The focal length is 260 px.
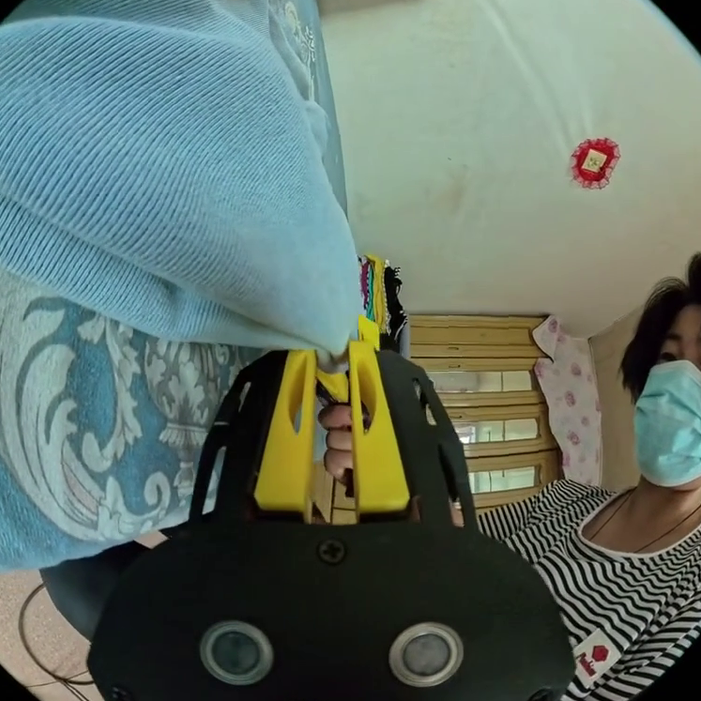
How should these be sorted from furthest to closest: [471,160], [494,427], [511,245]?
1. [494,427]
2. [511,245]
3. [471,160]

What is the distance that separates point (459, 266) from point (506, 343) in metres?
0.873

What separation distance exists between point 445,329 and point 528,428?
1008 millimetres

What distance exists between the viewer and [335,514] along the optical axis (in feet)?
5.360

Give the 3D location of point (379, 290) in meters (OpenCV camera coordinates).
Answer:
(0.130, -0.263, 1.143)

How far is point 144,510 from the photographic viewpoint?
0.091m

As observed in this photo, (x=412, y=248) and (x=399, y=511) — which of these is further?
(x=412, y=248)

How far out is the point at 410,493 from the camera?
65 mm

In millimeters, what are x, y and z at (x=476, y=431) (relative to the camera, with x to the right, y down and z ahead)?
(906, 570, 1730)

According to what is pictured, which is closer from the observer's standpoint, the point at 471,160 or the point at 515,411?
the point at 471,160

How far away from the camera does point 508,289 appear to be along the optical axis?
1.694 m

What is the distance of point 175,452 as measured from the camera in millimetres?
119

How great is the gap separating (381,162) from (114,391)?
3.738 ft

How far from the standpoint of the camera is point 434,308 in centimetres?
201.9

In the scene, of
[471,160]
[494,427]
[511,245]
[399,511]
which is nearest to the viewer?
[399,511]

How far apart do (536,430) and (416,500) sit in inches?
87.62

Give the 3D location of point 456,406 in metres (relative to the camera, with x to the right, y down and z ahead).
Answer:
(0.770, 0.402, 1.808)

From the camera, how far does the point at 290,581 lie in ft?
0.133

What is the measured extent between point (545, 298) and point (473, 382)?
2.972 feet

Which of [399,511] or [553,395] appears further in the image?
[553,395]

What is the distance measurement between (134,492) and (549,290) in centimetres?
229.0

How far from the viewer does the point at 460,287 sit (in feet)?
5.663

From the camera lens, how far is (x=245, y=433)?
0.252 feet
